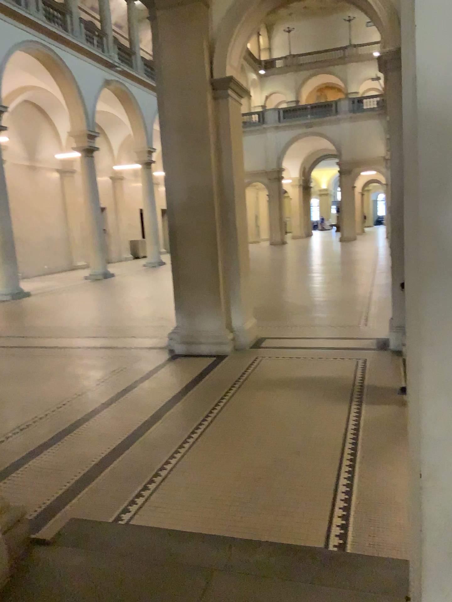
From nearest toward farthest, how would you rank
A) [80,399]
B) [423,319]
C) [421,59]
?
[421,59], [423,319], [80,399]

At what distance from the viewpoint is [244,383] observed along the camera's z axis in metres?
4.77

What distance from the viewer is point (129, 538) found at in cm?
251

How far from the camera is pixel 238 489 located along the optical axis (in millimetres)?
2877

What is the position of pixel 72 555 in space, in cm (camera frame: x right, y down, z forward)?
(-73, 126, 242)

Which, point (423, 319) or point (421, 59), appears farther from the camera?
point (423, 319)

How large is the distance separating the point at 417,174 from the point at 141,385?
167 inches

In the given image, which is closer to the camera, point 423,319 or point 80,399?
point 423,319

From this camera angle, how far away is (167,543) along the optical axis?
2.44 meters

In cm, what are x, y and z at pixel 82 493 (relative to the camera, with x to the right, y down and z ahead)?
(-84, 117, 294)

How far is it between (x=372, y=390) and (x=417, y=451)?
3.24 metres

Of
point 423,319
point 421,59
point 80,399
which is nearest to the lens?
point 421,59

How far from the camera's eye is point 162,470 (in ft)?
10.4

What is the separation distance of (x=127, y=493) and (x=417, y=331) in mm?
2264

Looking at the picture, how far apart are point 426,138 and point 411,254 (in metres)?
0.37

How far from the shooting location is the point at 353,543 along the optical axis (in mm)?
2332

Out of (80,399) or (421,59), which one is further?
(80,399)

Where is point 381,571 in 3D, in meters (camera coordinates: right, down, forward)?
(0.67, 1.18, 2.13)

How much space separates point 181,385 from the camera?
192 inches

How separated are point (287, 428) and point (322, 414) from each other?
36 centimetres

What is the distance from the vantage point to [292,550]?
233 cm

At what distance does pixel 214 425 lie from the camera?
3820 mm

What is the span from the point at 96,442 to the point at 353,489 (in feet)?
6.11
